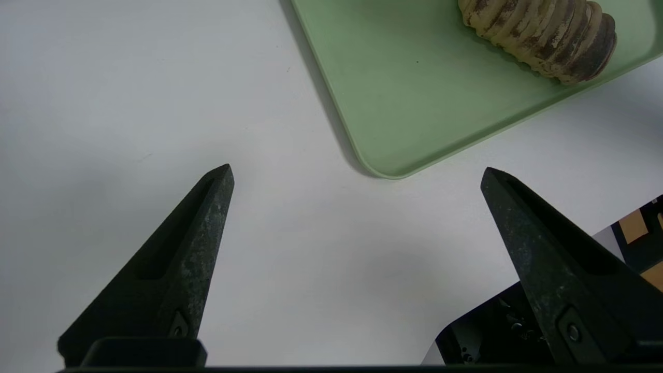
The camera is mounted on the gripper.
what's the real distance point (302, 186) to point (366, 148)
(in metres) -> 0.063
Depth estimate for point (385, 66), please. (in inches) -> 11.2
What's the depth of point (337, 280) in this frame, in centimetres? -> 27.7
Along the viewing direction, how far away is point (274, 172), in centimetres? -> 26.6
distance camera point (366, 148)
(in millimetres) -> 281
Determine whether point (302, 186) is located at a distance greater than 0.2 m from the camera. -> Yes.
